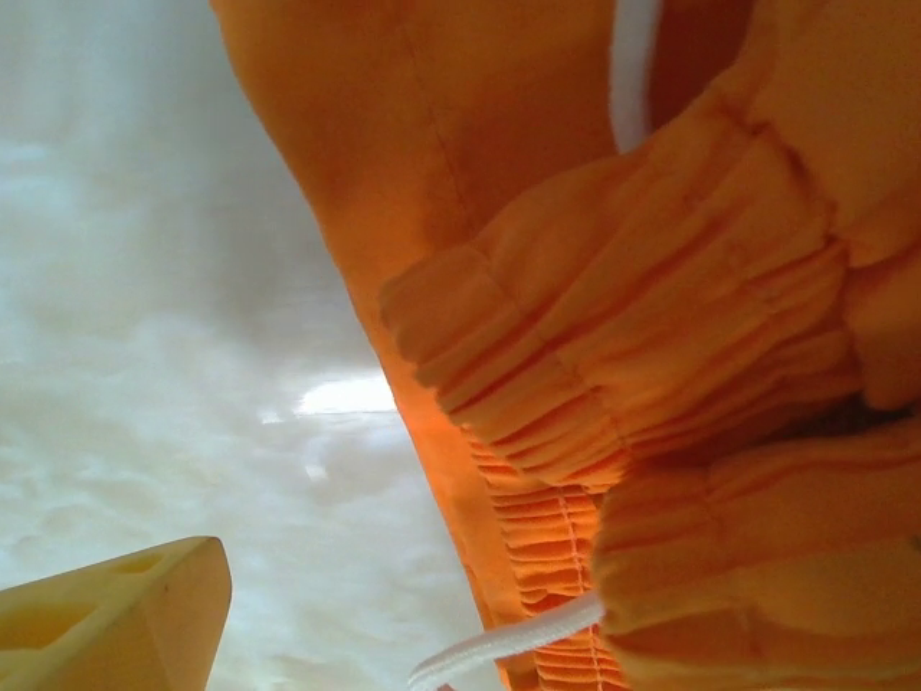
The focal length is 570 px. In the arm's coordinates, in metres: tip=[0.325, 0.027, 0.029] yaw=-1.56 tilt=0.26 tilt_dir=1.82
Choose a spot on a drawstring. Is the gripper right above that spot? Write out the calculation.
Drawstring: pixel (504, 644)
Going straight down, the gripper lands at: (483, 505)
Error right in the image ≈ 0.007 m
Error up in the image ≈ -0.018 m
Image right, in the arm's axes = (cos(yaw), sin(yaw)) = (cos(-1.56), sin(-1.56)) = (0.011, -1.000)
Image up, in the arm's axes = (-sin(yaw), cos(yaw)) = (1.000, 0.011)
Move = error right × image right + error up × image up = 0.007 × (0.011, -1.000) + (-0.018) × (1.000, 0.011) = (-0.018, -0.007) m
New position = tip + move = (0.325, 0.027) + (-0.018, -0.007) = (0.307, 0.020) m
Distance to move = √((-0.018)² + (-0.007)²) = 0.019 m
Lined up (within 0.02 m)? 0.019 < 0.02, so yes
